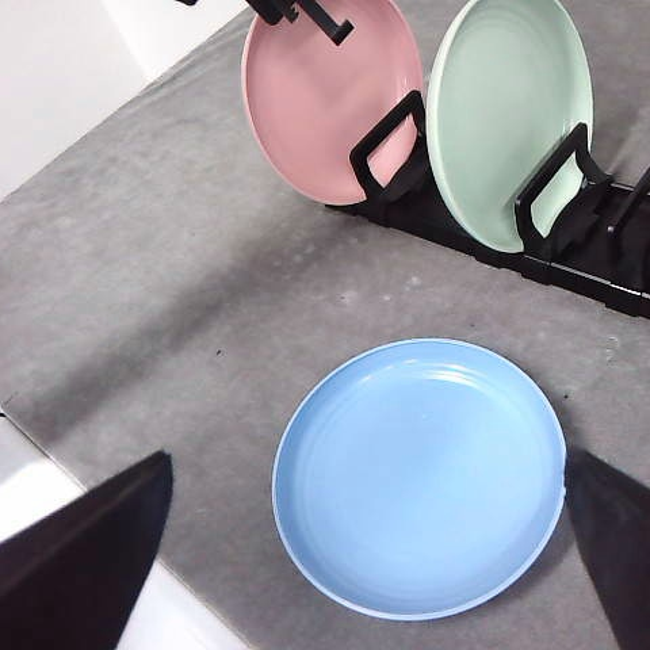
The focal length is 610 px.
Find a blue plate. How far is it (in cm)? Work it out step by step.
Position in the image: (419, 467)
Opposite edges: (418, 340), (418, 619)
Size in the image = 619 - 340 = 279 px
True size ≈ 19.7 cm
Depth = focal length × true size / size in the image = 610 × 19.7 / 279 = 43.1 cm
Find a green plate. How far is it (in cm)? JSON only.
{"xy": [509, 81], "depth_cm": 48.2}
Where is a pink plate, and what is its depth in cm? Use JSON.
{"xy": [317, 94], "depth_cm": 56.8}
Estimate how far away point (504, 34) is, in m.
0.462
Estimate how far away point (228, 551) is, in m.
0.433
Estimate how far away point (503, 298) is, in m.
0.506
